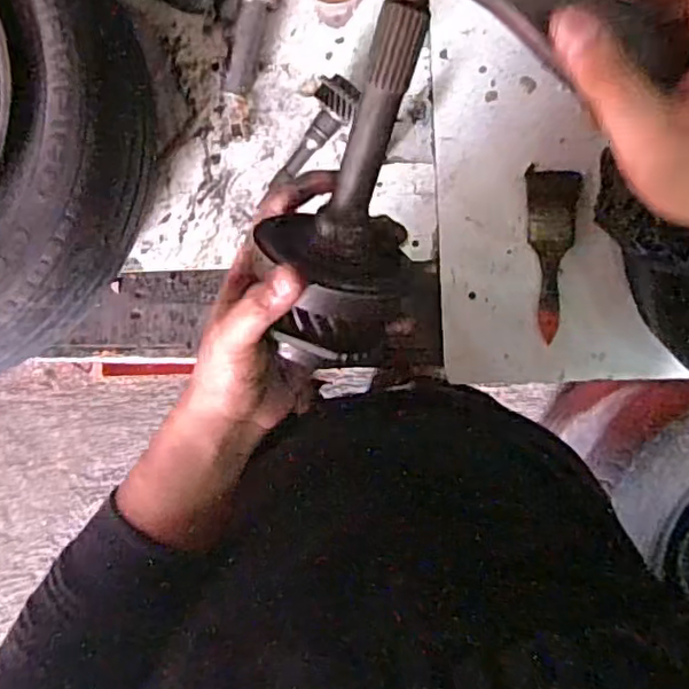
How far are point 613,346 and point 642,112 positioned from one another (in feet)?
1.71

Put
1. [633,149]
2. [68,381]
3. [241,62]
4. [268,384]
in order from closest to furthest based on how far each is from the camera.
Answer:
[633,149] < [268,384] < [241,62] < [68,381]

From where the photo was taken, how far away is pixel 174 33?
0.75 meters

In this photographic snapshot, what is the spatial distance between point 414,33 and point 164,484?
265mm

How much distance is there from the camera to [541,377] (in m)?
0.73

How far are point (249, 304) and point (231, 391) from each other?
0.06 metres

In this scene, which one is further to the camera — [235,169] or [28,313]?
[235,169]

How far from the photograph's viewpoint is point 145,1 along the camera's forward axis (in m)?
0.74

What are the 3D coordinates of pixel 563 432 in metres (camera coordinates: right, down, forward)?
(0.381, 0.152, 1.216)

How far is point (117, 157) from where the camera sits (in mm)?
642

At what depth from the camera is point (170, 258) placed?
75.9 centimetres

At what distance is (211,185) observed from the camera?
755mm

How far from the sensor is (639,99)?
0.802ft

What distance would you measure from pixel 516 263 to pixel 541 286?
0.118ft

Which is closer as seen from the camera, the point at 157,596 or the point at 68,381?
the point at 157,596

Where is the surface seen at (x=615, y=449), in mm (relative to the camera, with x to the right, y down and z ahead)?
(367, 142, 951)

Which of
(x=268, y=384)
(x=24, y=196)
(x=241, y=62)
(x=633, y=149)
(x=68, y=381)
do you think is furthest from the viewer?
(x=68, y=381)

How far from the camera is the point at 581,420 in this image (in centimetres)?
122.4

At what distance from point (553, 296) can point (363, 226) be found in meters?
0.46

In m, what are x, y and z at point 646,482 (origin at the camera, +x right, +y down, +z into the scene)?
(0.391, 0.177, 0.913)

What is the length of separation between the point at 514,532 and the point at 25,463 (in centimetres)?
119.2

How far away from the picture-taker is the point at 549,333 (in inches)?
28.92
